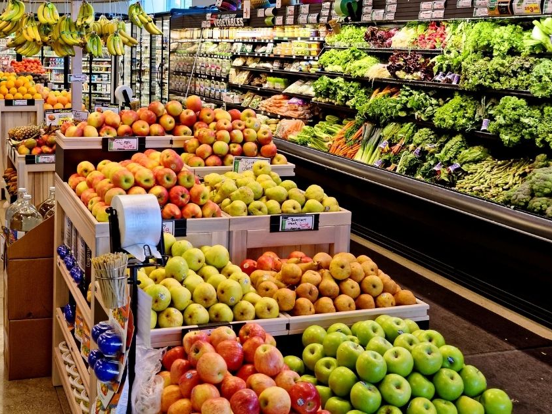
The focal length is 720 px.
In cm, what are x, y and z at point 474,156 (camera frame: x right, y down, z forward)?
(165, -42, 594)

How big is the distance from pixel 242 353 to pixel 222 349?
0.07 meters

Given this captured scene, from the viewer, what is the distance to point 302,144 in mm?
8464

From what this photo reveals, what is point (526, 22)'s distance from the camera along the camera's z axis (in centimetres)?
568

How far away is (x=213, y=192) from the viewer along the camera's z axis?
3.61 m

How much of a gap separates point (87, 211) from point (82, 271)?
1.22 ft

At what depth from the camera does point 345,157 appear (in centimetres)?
753

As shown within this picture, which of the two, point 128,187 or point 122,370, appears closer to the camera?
point 122,370

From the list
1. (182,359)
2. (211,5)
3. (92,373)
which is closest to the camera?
(182,359)

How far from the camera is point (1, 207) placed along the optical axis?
823 cm

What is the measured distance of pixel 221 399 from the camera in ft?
6.69

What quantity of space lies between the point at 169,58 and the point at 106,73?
11.7 feet

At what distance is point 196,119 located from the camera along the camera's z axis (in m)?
4.74

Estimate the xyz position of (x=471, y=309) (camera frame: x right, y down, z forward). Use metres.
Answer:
(1.32, 0.69, 4.80)

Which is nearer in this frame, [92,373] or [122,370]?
[122,370]

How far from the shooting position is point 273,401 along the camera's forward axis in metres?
2.06

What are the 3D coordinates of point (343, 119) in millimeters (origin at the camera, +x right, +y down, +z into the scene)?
(796, -1029, 8478)

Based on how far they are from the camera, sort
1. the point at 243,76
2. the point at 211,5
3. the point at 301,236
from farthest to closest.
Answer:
the point at 211,5, the point at 243,76, the point at 301,236

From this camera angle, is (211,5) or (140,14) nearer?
(140,14)

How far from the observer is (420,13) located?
6.62 m

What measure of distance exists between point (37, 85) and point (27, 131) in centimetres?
246

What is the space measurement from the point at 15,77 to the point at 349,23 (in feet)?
13.0

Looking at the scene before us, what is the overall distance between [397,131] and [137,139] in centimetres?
336
